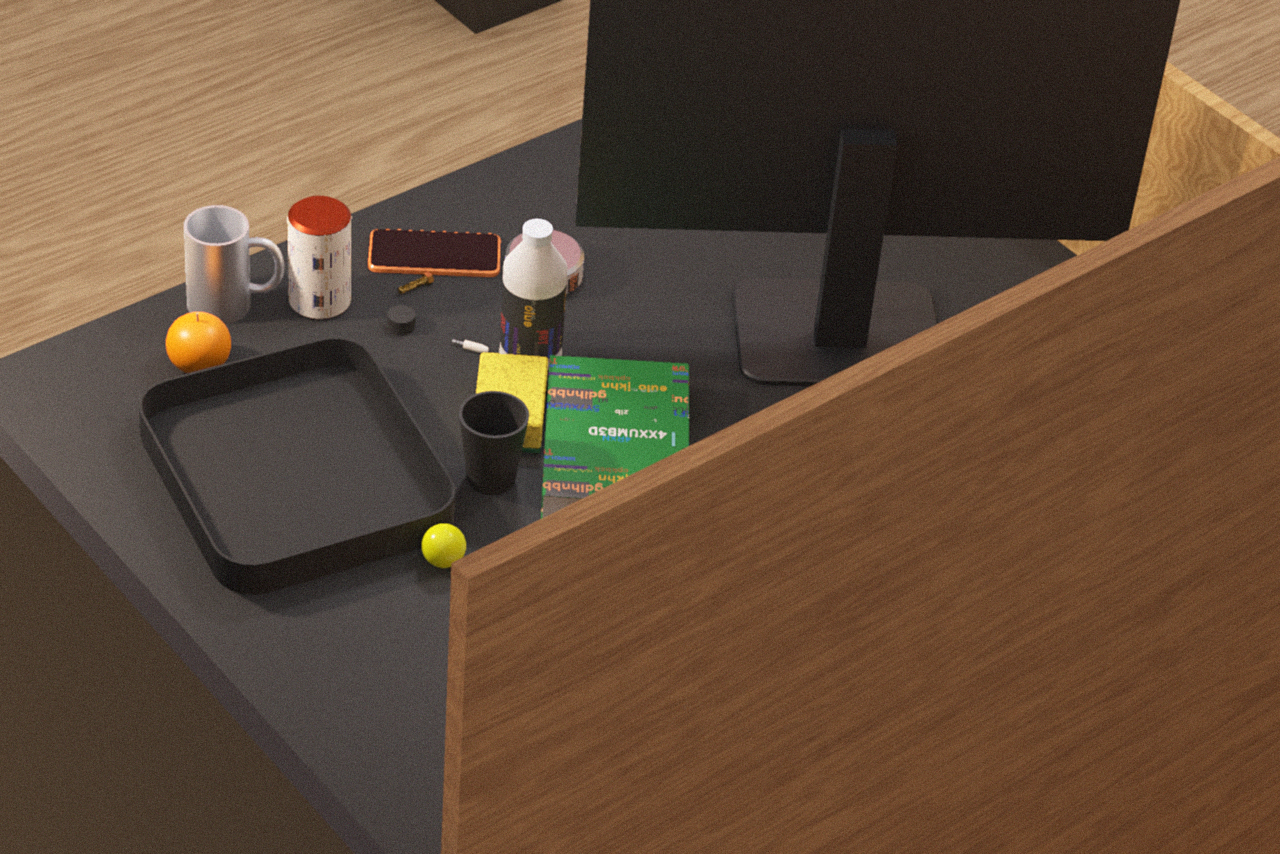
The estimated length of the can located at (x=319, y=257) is 0.13 m.
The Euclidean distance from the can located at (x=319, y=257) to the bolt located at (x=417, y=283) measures 0.14 m.
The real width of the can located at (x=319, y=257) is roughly 0.06 m.
